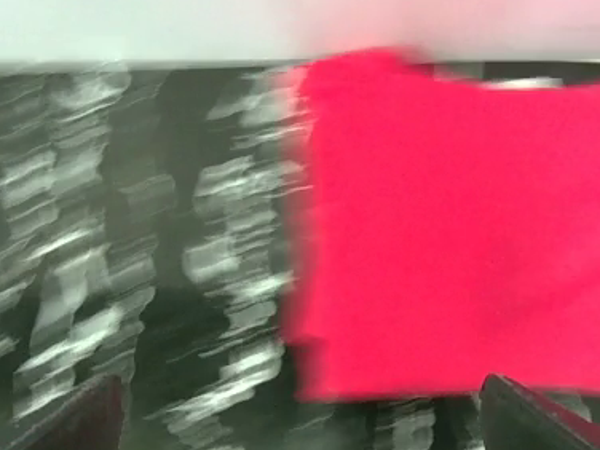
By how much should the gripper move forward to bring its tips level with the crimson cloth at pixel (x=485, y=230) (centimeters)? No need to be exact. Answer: 20 centimeters
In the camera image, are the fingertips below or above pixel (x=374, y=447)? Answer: above
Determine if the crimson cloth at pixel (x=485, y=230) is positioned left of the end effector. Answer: no
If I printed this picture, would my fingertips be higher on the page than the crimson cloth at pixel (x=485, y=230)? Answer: no
